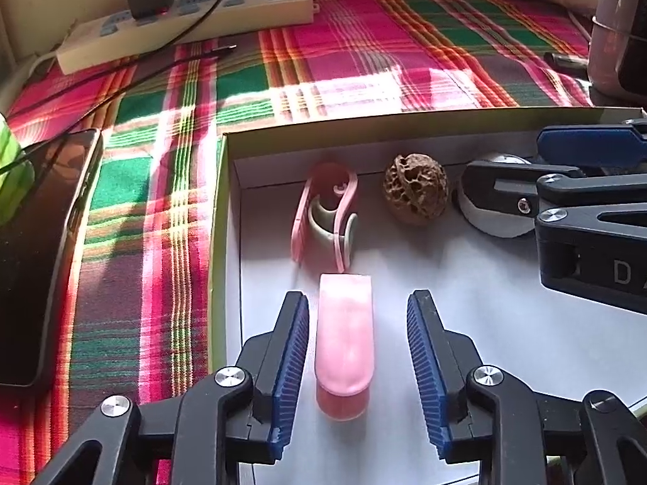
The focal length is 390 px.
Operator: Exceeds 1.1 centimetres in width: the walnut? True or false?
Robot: true
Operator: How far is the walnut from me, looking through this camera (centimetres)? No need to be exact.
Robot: 15 centimetres
